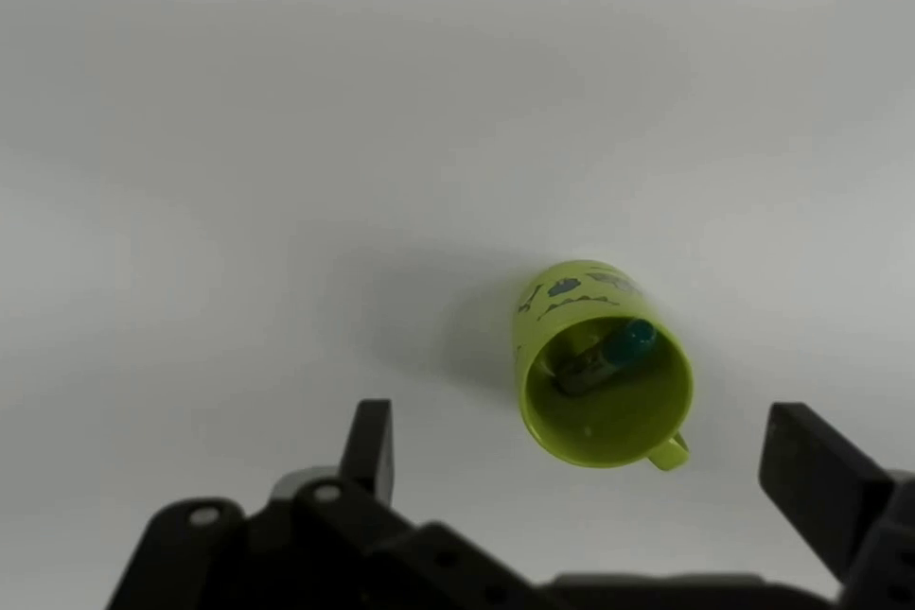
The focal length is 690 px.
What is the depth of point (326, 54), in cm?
37.0
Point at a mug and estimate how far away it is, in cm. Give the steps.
Location: (606, 428)
Edges: (516, 361), (690, 367)
Apparent size = √((690 − 516)² + (367 − 361)²) = 174 px
Actual size ≈ 8.6 cm
Distance from the camera = focal length × actual size ÷ apparent size = 690 × 8.6 ÷ 174 = 34.1 cm
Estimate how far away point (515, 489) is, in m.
0.470
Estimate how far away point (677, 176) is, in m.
0.386
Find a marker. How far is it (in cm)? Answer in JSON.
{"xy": [626, 343], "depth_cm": 32.2}
